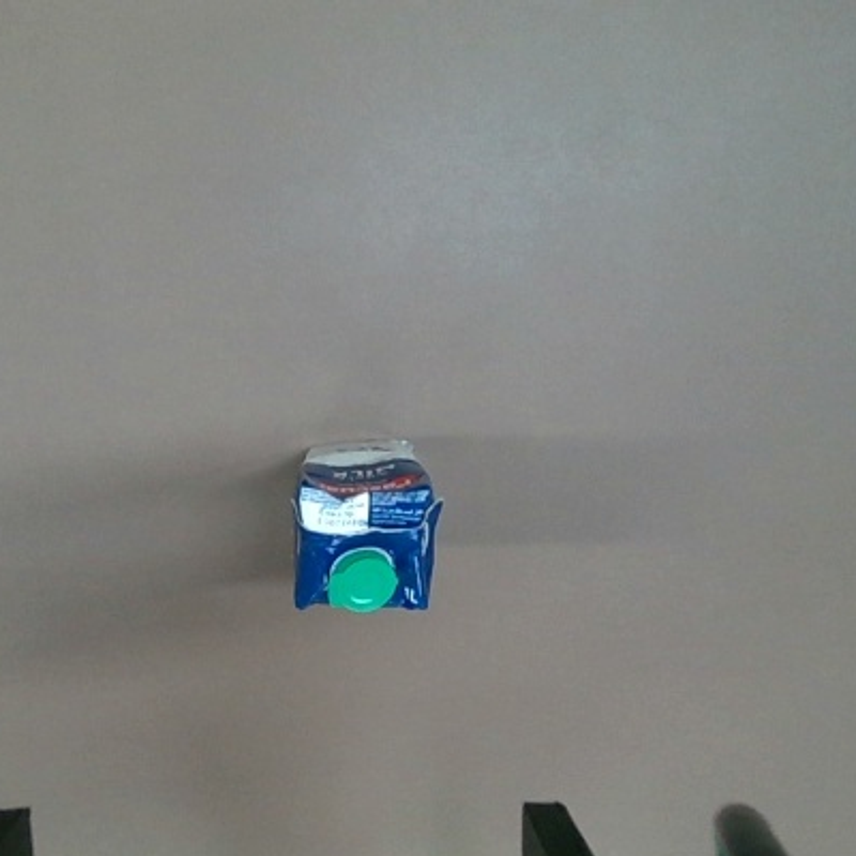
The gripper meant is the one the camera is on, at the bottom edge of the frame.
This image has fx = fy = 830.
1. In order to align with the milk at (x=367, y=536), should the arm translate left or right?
right
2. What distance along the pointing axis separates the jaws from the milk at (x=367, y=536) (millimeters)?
245 mm
